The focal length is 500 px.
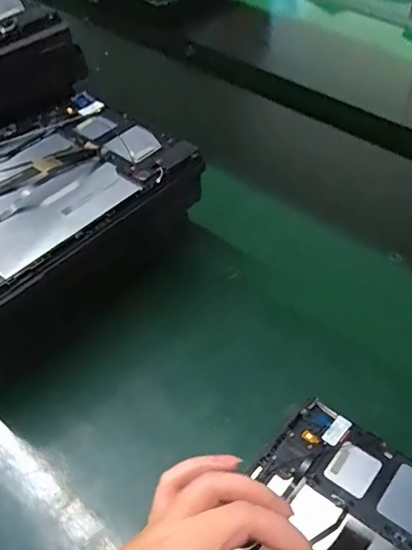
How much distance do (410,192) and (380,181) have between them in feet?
0.16

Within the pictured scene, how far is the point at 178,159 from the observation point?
0.43 meters

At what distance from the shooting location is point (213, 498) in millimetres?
230

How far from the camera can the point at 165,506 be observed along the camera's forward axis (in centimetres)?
24.0

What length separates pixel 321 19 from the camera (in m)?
1.13

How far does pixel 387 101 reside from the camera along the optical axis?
3.725 feet

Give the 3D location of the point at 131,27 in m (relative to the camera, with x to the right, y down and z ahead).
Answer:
(-0.133, -0.431, 0.988)

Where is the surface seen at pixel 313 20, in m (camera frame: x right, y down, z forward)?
(0.223, -0.510, 1.136)

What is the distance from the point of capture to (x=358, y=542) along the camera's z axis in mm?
272

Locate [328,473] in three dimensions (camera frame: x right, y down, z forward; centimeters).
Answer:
(8.0, 13.0, 30.4)

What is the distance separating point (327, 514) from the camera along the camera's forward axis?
284 mm

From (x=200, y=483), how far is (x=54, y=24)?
0.44 m

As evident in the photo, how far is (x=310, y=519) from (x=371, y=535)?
3.8 cm

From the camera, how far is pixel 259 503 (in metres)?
0.23

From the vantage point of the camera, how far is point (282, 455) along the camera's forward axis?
0.31 m

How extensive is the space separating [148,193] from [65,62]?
0.18 m

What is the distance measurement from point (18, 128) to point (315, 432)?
13.94 inches

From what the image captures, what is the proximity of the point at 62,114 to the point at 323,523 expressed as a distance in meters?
0.41
